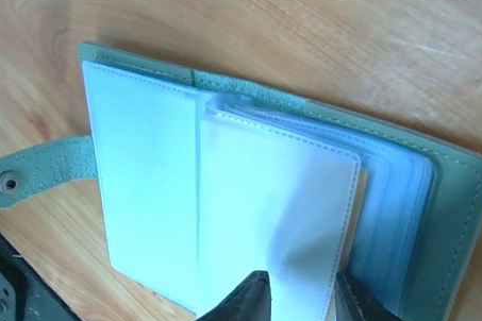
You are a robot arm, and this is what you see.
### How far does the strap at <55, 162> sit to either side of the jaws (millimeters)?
Left 102 millimeters.

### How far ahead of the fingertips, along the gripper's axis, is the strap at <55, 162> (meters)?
0.063 meters.

